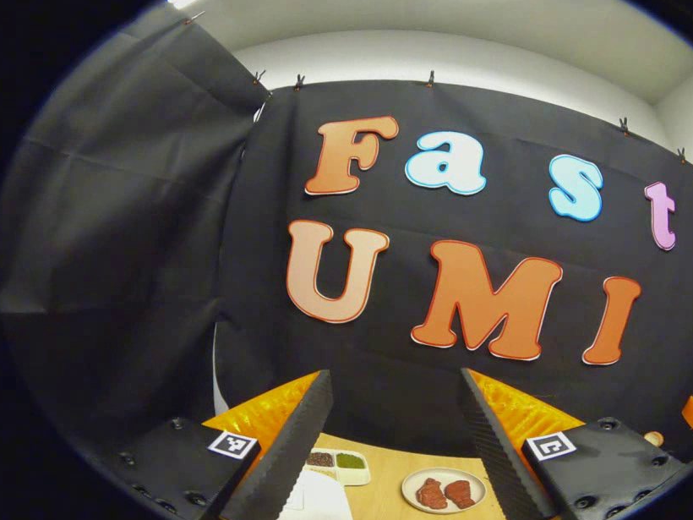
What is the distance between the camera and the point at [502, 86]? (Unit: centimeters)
68.7cm
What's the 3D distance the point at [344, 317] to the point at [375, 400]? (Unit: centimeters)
29.3cm
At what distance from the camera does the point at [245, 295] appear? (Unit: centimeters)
90.9cm
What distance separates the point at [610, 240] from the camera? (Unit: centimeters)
48.4cm
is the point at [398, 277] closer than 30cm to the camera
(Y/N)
N
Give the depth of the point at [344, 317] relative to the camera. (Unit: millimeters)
746mm
